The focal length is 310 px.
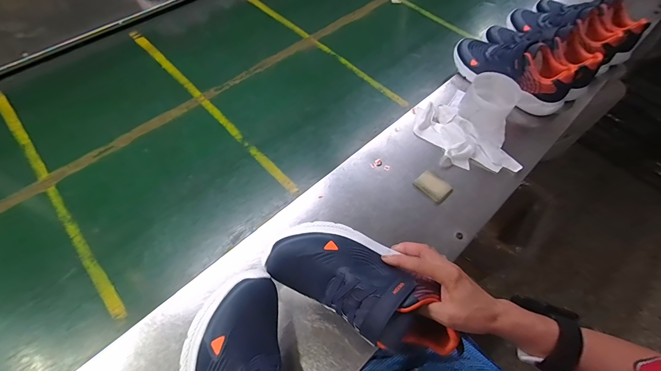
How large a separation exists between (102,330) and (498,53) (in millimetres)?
920

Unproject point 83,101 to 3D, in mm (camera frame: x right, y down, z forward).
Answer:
(-581, -198, 719)

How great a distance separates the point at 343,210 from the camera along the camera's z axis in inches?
21.61

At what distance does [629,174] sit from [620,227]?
24.7cm

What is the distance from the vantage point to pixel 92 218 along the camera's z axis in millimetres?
560

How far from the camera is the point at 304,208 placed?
1.821 feet

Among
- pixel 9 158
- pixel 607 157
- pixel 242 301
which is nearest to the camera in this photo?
pixel 242 301

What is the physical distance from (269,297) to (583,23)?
885 millimetres

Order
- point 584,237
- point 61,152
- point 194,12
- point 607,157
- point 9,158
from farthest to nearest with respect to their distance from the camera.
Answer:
point 607,157
point 584,237
point 194,12
point 9,158
point 61,152

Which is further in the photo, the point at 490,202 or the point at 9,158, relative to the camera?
the point at 9,158

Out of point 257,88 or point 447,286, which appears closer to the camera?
point 447,286

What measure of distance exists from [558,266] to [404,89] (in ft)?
3.120

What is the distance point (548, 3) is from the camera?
0.816m

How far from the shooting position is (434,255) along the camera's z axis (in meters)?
0.394

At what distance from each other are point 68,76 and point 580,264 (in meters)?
1.751

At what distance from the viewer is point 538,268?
1.141 metres

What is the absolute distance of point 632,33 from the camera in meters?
0.687

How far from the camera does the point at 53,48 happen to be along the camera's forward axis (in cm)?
77.8

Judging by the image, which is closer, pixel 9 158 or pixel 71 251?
pixel 71 251

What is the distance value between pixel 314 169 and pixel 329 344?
328 millimetres

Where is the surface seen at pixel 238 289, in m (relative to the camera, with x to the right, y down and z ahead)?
(-0.104, 0.117, 0.345)

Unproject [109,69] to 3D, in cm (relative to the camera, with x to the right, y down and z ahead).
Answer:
(-56.6, -29.8, 78.2)

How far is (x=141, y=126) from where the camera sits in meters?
0.677
